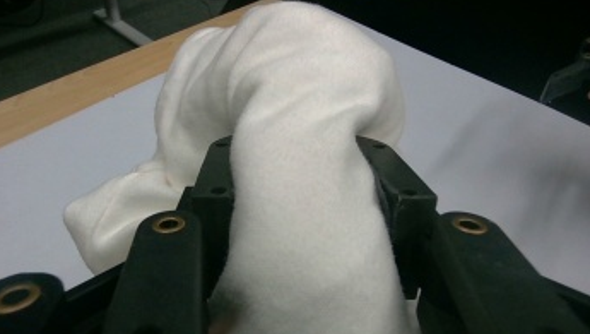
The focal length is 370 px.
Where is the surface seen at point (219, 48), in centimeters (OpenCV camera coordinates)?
(-2.5, -3.8, 12.1)

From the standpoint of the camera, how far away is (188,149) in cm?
12.3

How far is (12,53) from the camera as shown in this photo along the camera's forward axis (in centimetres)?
155.1

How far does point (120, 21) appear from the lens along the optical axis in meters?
1.774

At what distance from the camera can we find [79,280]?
0.269 metres

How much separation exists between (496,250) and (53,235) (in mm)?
326

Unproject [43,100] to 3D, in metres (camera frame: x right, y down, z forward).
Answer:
(-0.298, -0.079, 0.421)

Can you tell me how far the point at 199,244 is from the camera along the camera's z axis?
6.8cm

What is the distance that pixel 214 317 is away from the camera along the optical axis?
0.231 ft

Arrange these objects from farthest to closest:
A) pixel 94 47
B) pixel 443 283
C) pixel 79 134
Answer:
pixel 94 47 > pixel 79 134 > pixel 443 283

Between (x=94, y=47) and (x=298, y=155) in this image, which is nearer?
(x=298, y=155)

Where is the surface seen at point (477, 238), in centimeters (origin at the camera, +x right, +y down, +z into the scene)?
(3.5, 1.4, 7.3)

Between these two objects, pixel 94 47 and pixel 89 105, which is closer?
pixel 89 105

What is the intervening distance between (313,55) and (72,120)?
1.225 feet

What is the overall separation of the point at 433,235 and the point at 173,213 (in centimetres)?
5.3

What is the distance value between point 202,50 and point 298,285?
3.90 inches

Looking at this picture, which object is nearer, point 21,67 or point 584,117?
point 584,117

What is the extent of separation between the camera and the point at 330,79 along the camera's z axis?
95mm

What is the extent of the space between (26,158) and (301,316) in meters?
0.380

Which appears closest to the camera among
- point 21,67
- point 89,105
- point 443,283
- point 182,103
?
point 443,283

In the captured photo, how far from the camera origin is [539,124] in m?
0.488

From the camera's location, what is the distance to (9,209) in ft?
0.985
